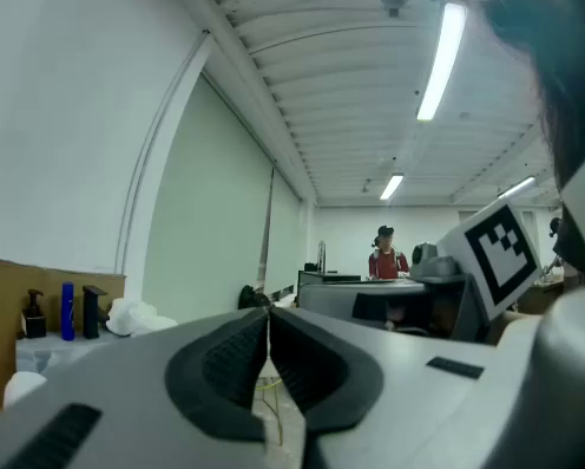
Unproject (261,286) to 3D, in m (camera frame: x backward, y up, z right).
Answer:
(-2.344, -0.709, -0.411)

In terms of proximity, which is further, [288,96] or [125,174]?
[288,96]

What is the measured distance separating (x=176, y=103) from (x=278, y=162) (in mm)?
2056

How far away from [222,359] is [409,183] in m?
4.584

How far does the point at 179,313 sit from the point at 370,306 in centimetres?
128.6

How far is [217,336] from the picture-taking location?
7.1cm

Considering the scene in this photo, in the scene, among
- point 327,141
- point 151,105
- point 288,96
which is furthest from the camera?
point 327,141

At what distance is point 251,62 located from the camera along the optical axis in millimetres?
1196

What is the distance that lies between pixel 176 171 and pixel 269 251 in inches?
69.09

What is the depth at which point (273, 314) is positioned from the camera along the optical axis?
0.103 metres

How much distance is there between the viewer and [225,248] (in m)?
1.533

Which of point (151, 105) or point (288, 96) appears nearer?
point (151, 105)

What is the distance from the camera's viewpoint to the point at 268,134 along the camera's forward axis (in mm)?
1978

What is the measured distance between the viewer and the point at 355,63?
121.9 cm

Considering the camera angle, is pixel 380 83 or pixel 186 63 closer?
pixel 186 63

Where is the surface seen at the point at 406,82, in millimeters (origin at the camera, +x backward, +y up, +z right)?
(-1321, 1507, 1232)

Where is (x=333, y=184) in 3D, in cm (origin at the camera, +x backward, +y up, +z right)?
(-403.3, 113.9, 96.1)

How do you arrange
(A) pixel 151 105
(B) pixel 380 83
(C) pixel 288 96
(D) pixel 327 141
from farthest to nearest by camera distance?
(D) pixel 327 141 → (C) pixel 288 96 → (B) pixel 380 83 → (A) pixel 151 105

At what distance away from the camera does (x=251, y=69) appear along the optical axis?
1.235 m

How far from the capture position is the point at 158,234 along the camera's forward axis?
0.842 meters

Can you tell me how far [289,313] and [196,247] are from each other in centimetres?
126.5

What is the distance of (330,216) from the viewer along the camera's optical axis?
190.41 inches

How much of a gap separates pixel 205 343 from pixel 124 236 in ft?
2.547
